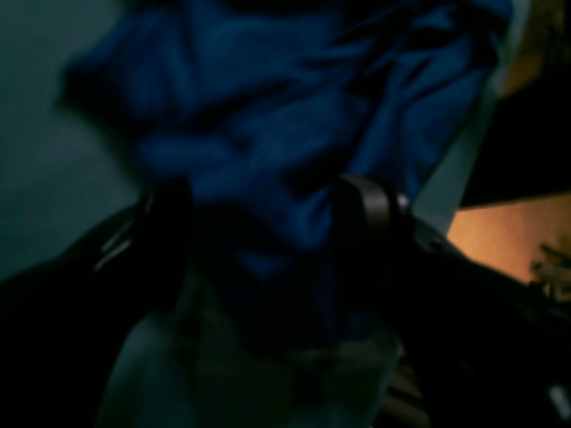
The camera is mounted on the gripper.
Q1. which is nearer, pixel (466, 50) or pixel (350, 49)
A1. Pixel (350, 49).

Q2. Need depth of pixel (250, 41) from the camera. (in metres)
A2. 0.19 m.

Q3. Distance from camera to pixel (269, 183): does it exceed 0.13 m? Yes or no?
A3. Yes.

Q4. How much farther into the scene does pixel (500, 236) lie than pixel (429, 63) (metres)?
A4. 1.52 m.

